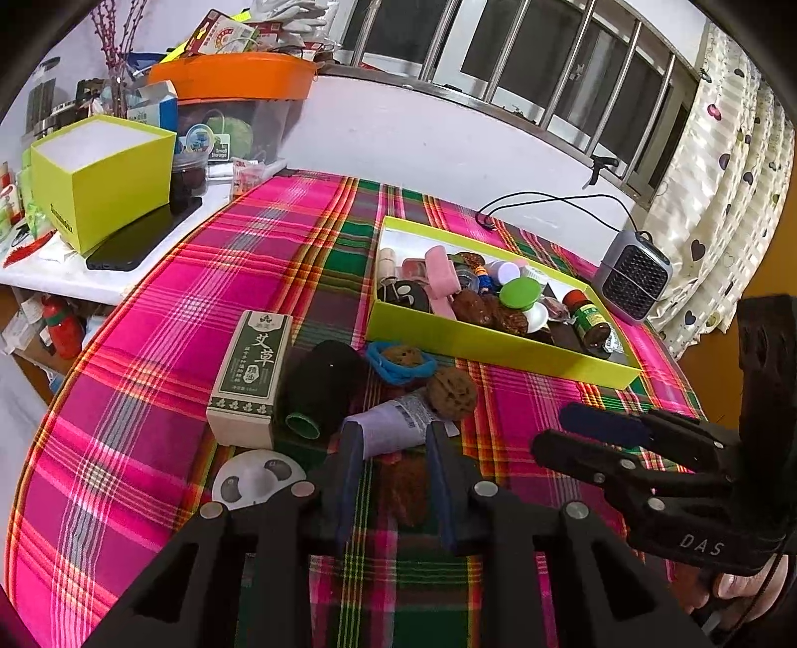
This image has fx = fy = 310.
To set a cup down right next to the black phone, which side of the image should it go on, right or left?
left
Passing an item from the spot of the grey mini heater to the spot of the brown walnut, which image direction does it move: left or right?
left
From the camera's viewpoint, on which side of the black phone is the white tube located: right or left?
right
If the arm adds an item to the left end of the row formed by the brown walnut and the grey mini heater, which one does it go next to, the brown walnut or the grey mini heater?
the brown walnut
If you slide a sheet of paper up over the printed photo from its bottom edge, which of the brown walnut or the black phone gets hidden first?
the brown walnut
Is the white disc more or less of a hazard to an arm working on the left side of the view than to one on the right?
more
